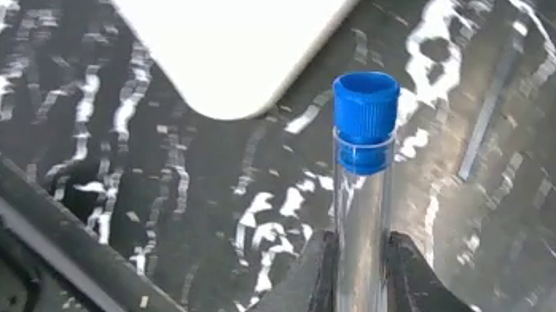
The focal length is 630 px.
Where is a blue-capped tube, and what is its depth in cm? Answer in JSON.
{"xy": [364, 96], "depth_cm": 11.8}
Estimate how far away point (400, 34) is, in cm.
27.1
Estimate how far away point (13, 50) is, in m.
0.401
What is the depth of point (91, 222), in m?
0.369
